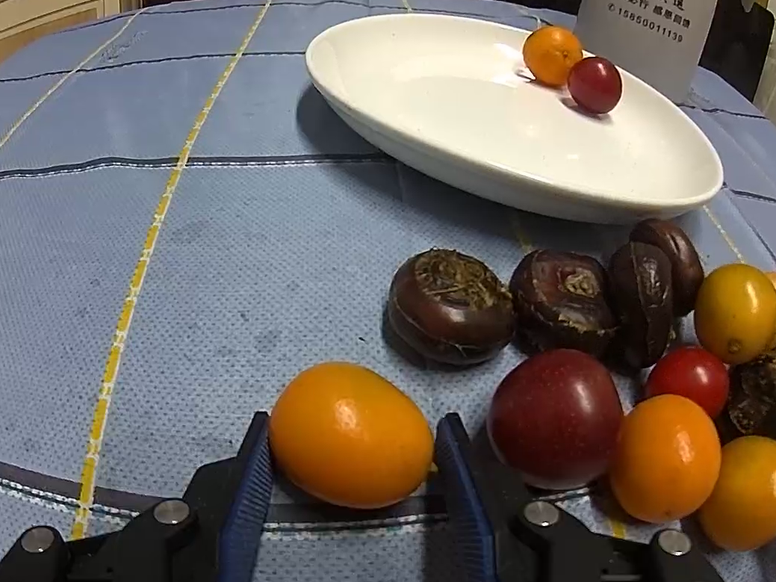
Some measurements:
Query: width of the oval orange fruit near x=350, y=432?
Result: Side to side, the width of the oval orange fruit near x=350, y=432 is about 3.9 cm.
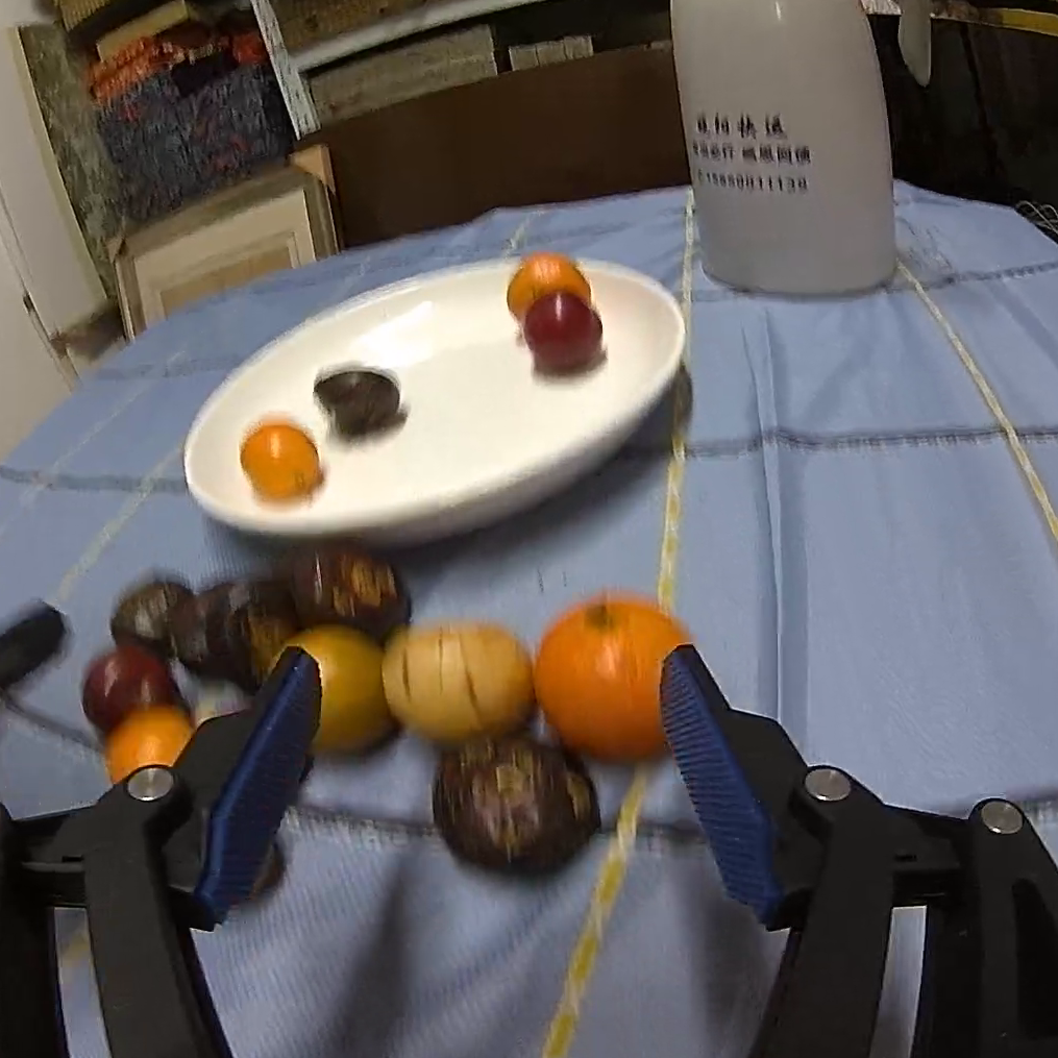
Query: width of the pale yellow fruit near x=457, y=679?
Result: Side to side, the width of the pale yellow fruit near x=457, y=679 is about 4.0 cm.
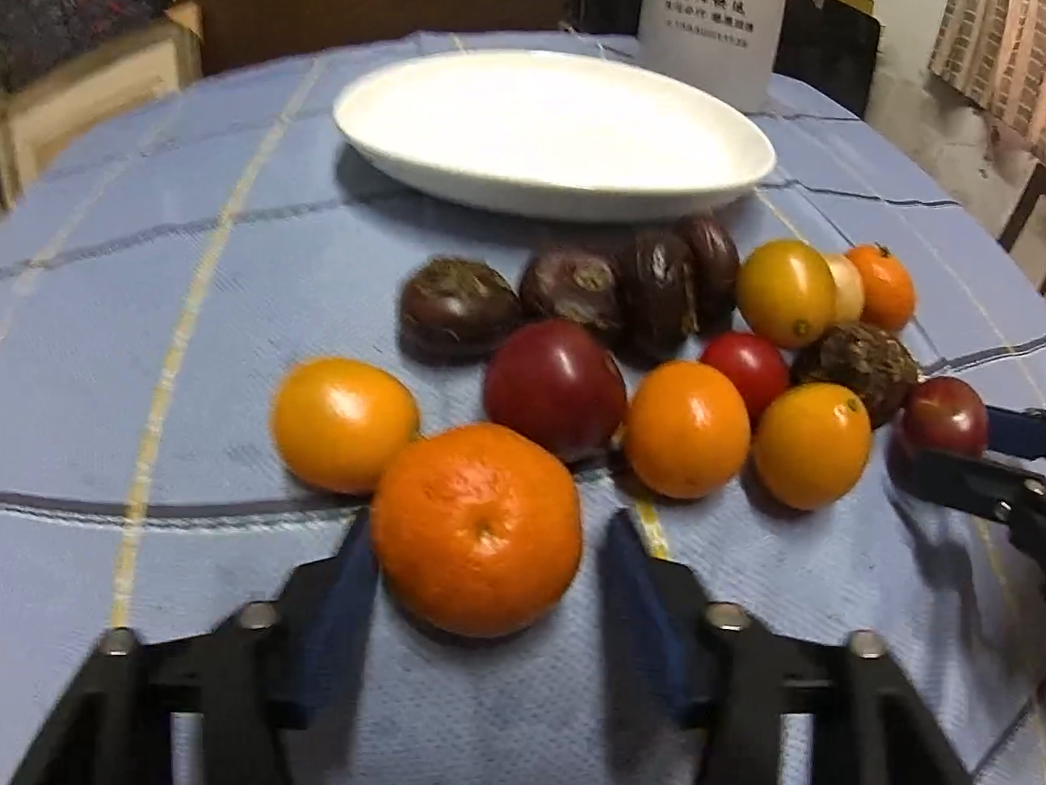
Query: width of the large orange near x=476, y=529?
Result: Side to side, the width of the large orange near x=476, y=529 is about 4.4 cm.
